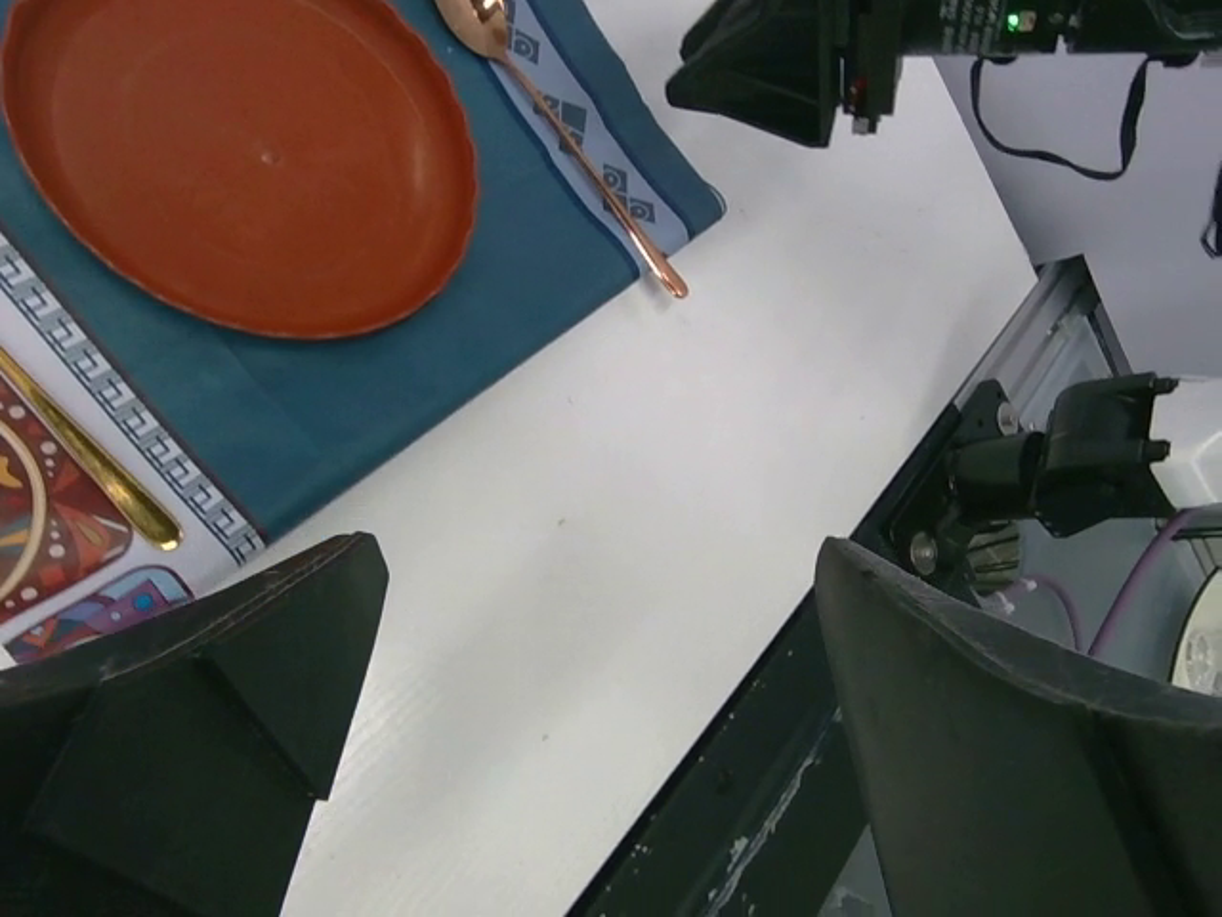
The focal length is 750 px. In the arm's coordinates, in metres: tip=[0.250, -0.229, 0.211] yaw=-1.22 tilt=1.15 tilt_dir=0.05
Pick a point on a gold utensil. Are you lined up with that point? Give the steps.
Gold utensil: pixel (77, 453)
Spot straight below the gripper: (350, 568)
Offset right in the image ~ -0.100 m
Offset up in the image ~ 0.039 m
Image right, in the arm's axes = (cos(yaw), sin(yaw)) = (cos(-1.22), sin(-1.22)) = (0.344, -0.939)
Image up, in the arm's axes = (-sin(yaw), cos(yaw)) = (0.939, 0.344)
Move = offset right * image right + offset up * image up = -0.100 * (0.344, -0.939) + 0.039 * (0.939, 0.344) = (0.002, 0.107) m
Goal = tip + move = (0.250, -0.229) + (0.002, 0.107) = (0.252, -0.122) m
Length of the move = sqrt(0.002**2 + 0.107**2) = 0.107 m
Lined up (within 0.02 m)? 0.107 >= 0.02, so no
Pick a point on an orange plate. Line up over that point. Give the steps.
Orange plate: pixel (239, 161)
Spot straight below the gripper: (350, 568)
Offset right in the image ~ -0.058 m
Offset up in the image ~ 0.167 m
Image right, in the arm's axes = (cos(yaw), sin(yaw)) = (cos(-1.22), sin(-1.22)) = (0.344, -0.939)
Image up, in the arm's axes = (-sin(yaw), cos(yaw)) = (0.939, 0.344)
Move = offset right * image right + offset up * image up = -0.058 * (0.344, -0.939) + 0.167 * (0.939, 0.344) = (0.137, 0.112) m
Goal = tip + move = (0.250, -0.229) + (0.137, 0.112) = (0.387, -0.117) m
Length of the move = sqrt(0.137**2 + 0.112**2) = 0.177 m
Lined up to begin with (within 0.02 m)? 0.177 >= 0.02, so no
